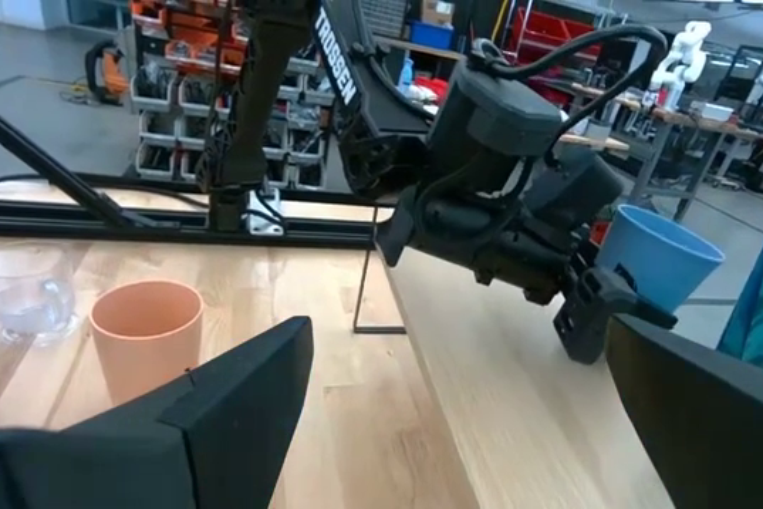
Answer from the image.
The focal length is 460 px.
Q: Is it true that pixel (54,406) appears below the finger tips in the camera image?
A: yes
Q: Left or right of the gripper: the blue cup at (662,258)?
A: right
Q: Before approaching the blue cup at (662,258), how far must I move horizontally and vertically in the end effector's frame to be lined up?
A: right 162 mm / down 58 mm
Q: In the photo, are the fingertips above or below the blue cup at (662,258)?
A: below
